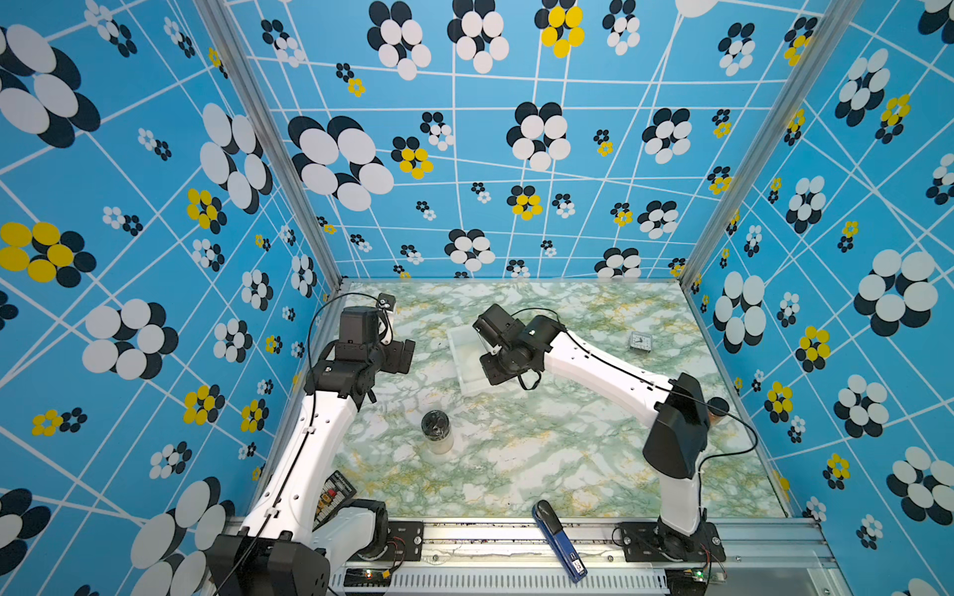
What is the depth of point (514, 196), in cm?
103.9
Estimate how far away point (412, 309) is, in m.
1.151
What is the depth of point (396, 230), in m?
1.126
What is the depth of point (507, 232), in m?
1.130
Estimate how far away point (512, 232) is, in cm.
113.0
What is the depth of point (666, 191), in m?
1.007
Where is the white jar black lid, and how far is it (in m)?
(436, 425), 0.797 m
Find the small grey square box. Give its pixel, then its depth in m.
(642, 341), 1.041 m
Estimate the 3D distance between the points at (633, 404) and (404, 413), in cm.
61.1
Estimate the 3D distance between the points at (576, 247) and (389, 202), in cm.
58.9
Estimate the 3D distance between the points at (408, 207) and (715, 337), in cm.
100.2
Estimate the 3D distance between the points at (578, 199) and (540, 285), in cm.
29.9
